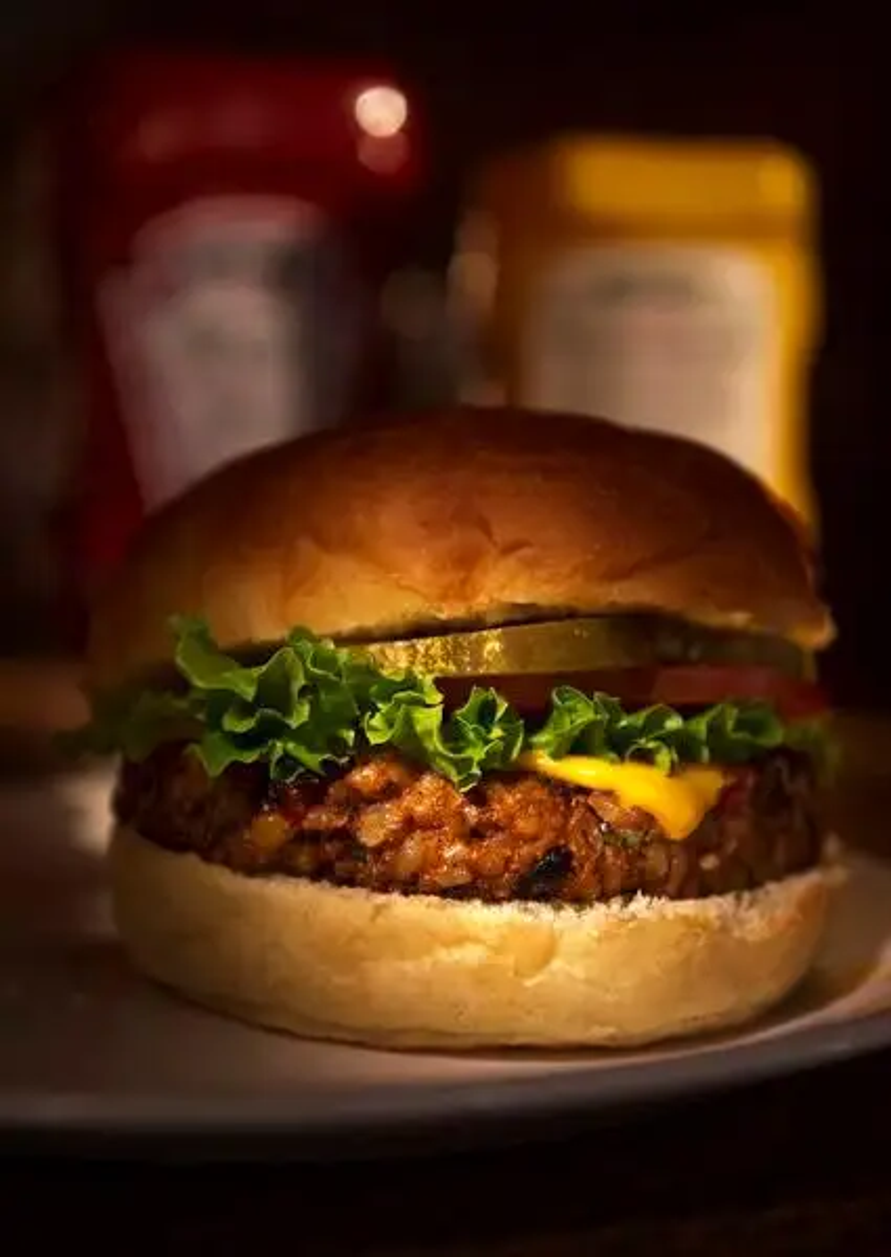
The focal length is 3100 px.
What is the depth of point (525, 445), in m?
0.488
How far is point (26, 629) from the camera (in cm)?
73.4
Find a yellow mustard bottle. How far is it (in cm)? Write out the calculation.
Location: (650, 292)
Edges: (466, 221), (810, 355)
Apparent size = sqrt((810 - 466)^2 + (355 - 221)^2) = 369 px
True size ≈ 7.8 cm
Distance from the camera = focal length * true size / apparent size = 3100 * 7.8 / 369 = 65.5 cm
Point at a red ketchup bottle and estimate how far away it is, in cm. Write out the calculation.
Location: (219, 267)
Edges: (80, 602), (294, 61)
Apparent size = sqrt((294 - 80)^2 + (602 - 61)^2) = 582 px
True size ≈ 12.5 cm
Distance from the camera = focal length * true size / apparent size = 3100 * 12.5 / 582 = 66.6 cm
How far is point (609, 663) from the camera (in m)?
0.470
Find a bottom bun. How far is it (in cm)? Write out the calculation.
Location: (462, 956)
Edges: (122, 937), (801, 975)
Apparent size = sqrt((801 - 122)^2 + (975 - 937)^2) = 680 px
True size ≈ 10.2 cm
Distance from the camera = focal length * true size / apparent size = 3100 * 10.2 / 680 = 46.5 cm
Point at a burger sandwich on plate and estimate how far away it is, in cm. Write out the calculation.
Location: (468, 736)
Edges: (91, 723), (827, 755)
Apparent size = sqrt((827 - 91)^2 + (755 - 723)^2) = 737 px
True size ≈ 11.2 cm
Distance from the camera = focal length * true size / apparent size = 3100 * 11.2 / 737 = 47.1 cm
